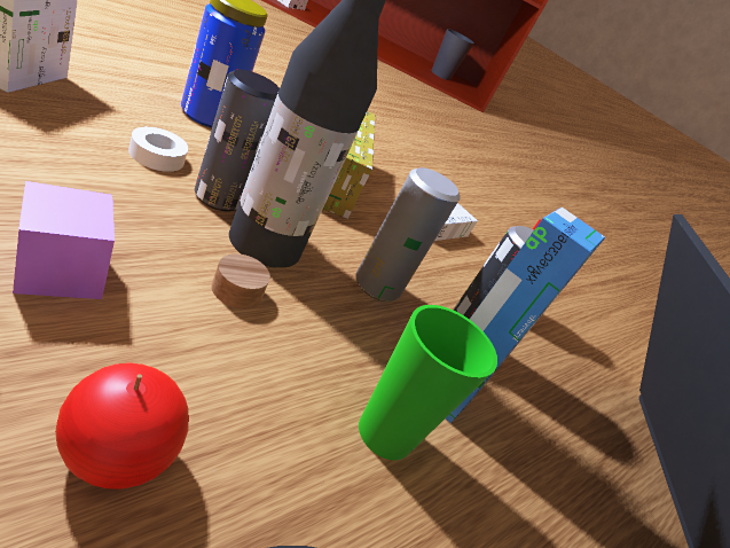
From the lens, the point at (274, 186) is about 47.9 cm away.
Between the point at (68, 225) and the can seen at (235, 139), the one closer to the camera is the point at (68, 225).
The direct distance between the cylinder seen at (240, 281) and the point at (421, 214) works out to 17.3 cm.
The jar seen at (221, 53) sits 64.1 cm from the camera.
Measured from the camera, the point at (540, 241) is 38.1 cm away.
